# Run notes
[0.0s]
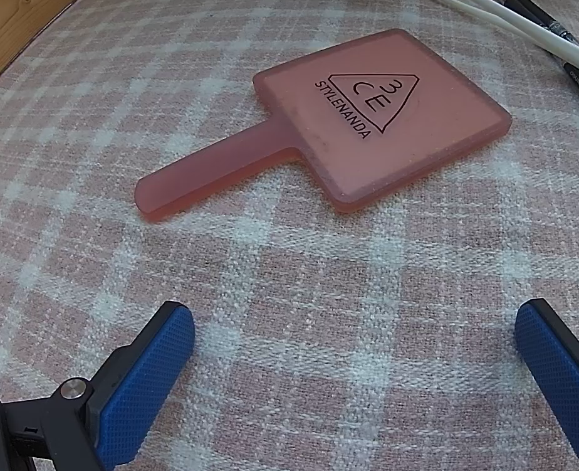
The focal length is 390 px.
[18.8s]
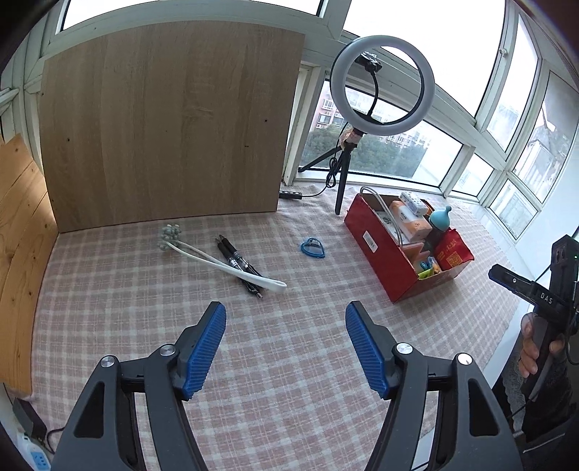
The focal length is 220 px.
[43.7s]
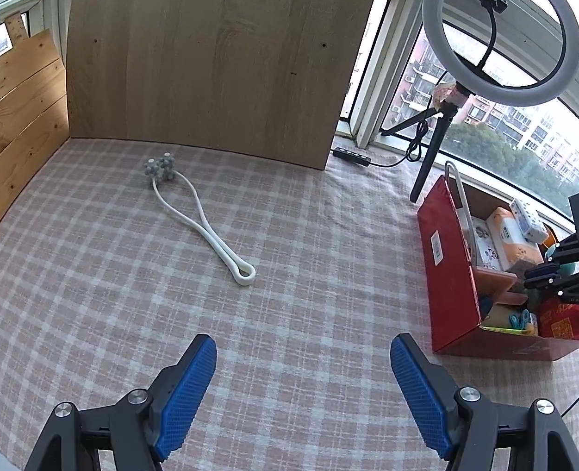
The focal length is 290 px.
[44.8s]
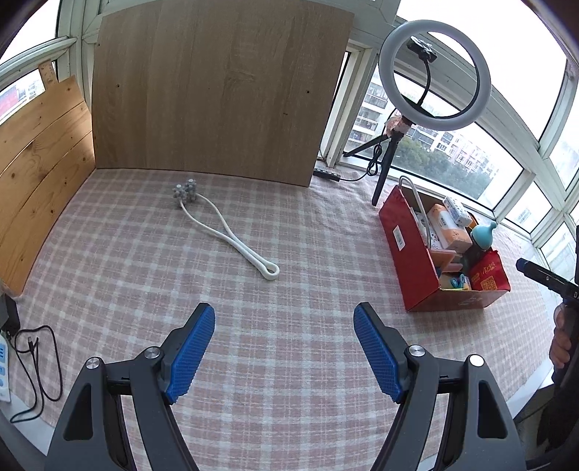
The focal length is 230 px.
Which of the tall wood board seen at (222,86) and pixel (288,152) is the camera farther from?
pixel (288,152)

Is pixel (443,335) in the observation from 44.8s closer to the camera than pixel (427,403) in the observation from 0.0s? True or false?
false

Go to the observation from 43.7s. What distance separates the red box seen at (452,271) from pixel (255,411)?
about 0.272m

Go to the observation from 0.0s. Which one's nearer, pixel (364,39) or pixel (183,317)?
pixel (183,317)

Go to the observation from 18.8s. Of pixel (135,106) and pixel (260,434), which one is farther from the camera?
pixel (135,106)

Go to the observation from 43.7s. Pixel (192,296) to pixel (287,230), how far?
about 0.151m

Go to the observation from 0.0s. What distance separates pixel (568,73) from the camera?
about 0.151m

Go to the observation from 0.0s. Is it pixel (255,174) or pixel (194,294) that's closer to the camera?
pixel (194,294)

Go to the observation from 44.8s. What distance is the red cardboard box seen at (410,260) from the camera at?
about 0.362m

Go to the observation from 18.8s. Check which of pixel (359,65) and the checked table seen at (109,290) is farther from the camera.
pixel (359,65)

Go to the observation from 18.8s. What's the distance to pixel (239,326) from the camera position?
about 0.317m

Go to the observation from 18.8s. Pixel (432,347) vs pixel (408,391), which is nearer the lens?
pixel (408,391)

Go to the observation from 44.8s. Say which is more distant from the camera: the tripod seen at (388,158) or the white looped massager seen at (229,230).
the tripod

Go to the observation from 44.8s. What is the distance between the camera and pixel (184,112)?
about 0.374m

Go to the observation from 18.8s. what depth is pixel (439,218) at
about 0.493m

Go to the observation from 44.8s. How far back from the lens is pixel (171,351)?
about 0.071m

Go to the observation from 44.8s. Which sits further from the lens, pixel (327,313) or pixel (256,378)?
pixel (327,313)

